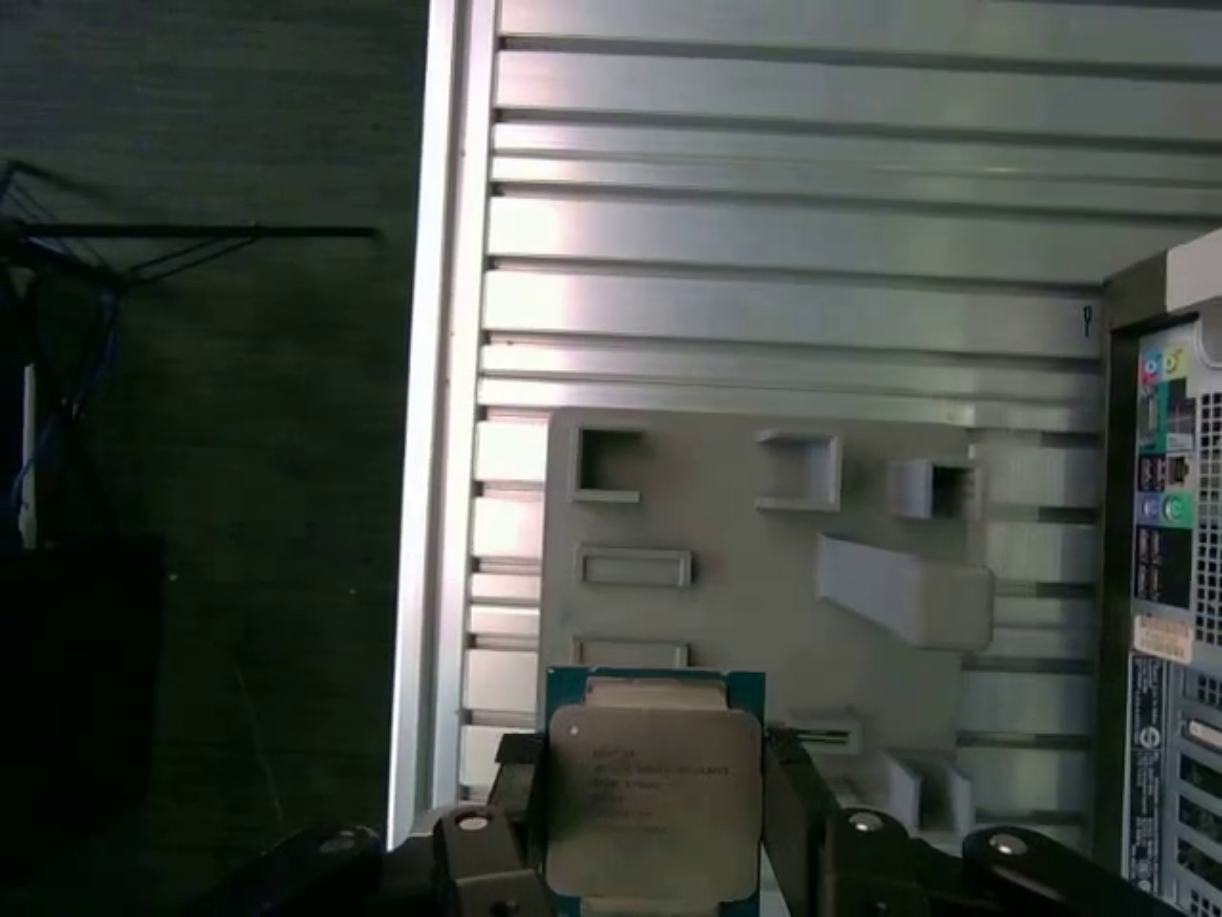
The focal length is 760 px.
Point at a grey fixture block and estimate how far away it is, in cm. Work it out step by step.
Position in the image: (936, 602)
Edges: (896, 634), (912, 554)
Size in the image = sqrt((912 - 896)**2 + (634 - 554)**2) = 82 px
True size ~ 2.9 cm
Depth = focal length * true size / size in the image = 760 * 2.9 / 82 = 26.9 cm
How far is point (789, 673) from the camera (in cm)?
38.8
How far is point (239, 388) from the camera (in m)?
1.257
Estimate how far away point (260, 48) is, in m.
1.280
